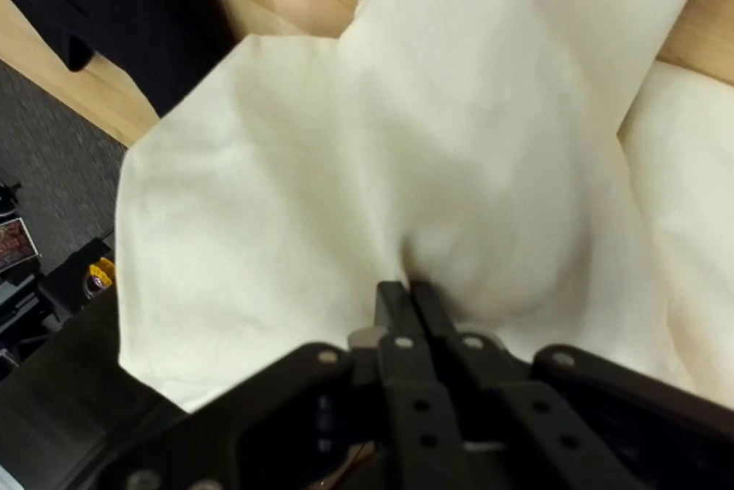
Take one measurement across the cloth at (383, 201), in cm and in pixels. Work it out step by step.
Physical size: about 17.7 cm
Edges: (117, 210), (630, 193)
Size in the image = sqrt((630 - 117)^2 + (210 - 193)^2) = 513 px
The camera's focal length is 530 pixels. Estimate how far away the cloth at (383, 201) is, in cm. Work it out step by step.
Distance = focal length * physical size / size in the image = 530 * 17.7 / 513 = 18.3 cm
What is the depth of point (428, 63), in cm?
17.8
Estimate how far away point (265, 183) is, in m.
0.187
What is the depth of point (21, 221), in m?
5.203
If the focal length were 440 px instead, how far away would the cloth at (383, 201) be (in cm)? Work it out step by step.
Distance = focal length * physical size / size in the image = 440 * 17.7 / 513 = 15.2 cm
